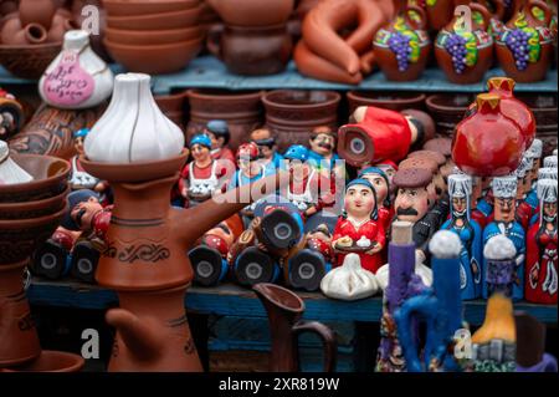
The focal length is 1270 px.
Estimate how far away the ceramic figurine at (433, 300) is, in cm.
292.4
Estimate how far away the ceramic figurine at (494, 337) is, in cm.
292.0
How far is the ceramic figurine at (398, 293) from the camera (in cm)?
303.1
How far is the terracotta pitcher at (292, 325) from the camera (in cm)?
312.7
